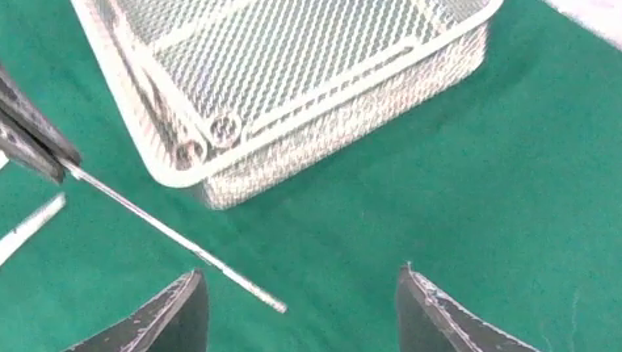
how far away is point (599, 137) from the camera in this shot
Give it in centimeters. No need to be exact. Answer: 39 cm
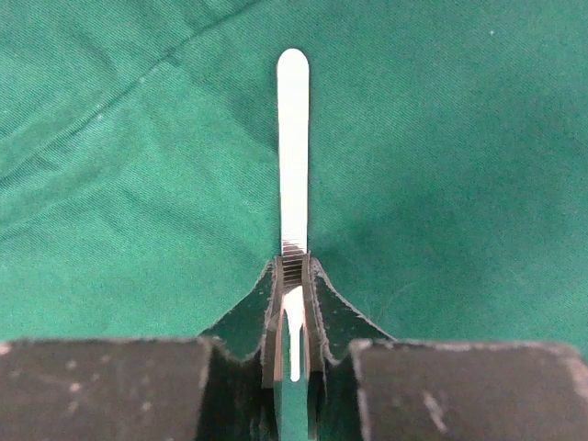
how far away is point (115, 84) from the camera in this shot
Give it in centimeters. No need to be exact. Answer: 14 cm
